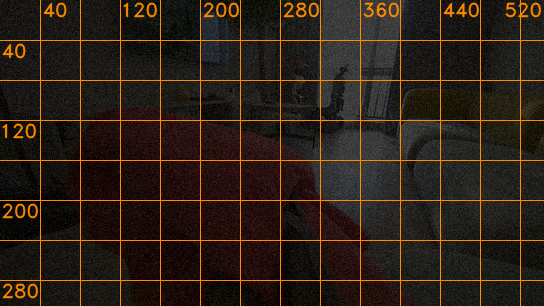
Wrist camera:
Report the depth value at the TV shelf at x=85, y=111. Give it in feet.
4.0 feet
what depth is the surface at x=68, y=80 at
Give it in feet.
4.3 feet
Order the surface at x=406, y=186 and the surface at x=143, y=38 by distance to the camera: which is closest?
The surface at x=406, y=186
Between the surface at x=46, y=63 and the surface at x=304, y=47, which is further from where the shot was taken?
The surface at x=304, y=47
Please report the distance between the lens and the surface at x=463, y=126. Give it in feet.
5.8 feet
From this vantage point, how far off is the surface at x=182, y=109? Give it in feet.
5.7 feet
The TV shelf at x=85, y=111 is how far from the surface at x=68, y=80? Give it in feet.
1.0 feet
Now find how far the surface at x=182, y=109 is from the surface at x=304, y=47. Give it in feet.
8.9 feet
